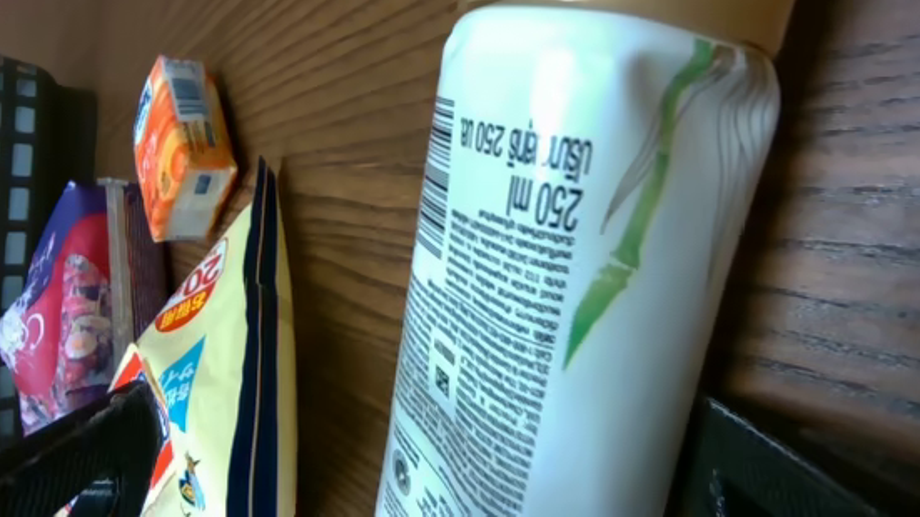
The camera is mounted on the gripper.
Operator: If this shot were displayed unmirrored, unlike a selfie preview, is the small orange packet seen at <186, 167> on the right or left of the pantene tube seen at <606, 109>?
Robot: Left.
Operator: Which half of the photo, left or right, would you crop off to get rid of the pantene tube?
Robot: Right.
